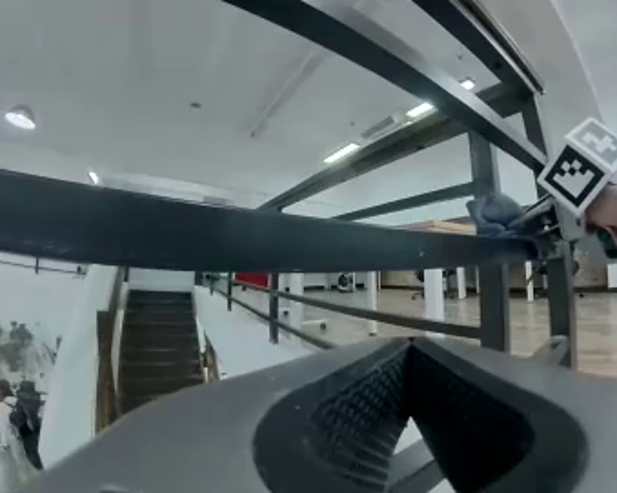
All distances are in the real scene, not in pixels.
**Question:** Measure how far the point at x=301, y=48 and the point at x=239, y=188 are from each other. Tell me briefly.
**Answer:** It's about 3.59 metres.

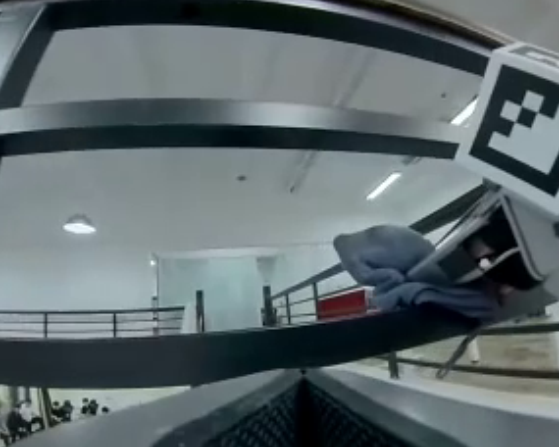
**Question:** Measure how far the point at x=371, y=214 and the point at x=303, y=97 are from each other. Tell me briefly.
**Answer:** It's about 4.30 metres.

